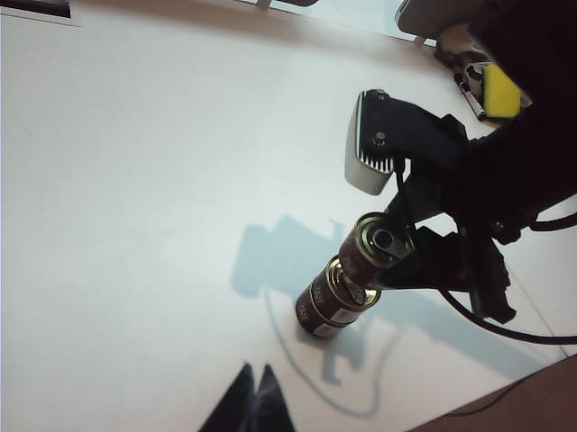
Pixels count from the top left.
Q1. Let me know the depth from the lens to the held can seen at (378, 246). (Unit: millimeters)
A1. The held can seen at (378, 246) sits about 308 mm away.

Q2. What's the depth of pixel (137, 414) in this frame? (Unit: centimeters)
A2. It's about 29.3 cm away.

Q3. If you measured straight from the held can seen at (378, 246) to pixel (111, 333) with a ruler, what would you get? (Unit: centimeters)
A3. Looks like 21.6 cm.

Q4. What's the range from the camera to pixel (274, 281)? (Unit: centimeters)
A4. 40.6 cm from the camera.

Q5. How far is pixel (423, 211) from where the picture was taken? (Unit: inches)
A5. Somewhere near 12.6 in.

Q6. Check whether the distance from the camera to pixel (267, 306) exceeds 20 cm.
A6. yes

